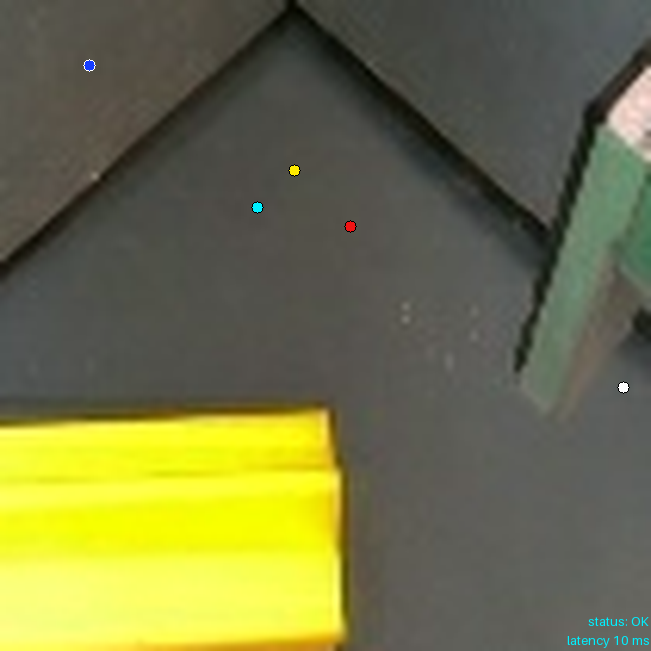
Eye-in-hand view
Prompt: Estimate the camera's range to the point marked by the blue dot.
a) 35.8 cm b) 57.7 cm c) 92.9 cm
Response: a

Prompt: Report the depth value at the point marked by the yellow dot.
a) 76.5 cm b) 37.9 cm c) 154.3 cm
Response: b

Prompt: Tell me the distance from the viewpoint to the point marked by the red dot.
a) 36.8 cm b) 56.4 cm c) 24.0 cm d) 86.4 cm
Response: a

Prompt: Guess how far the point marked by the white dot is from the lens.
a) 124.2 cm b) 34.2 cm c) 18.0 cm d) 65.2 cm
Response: b

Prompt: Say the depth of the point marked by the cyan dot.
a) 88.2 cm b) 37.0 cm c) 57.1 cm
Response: b

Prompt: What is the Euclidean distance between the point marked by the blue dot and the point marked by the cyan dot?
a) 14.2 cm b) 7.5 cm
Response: b

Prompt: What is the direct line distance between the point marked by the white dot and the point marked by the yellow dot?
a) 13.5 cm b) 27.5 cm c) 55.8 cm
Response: a

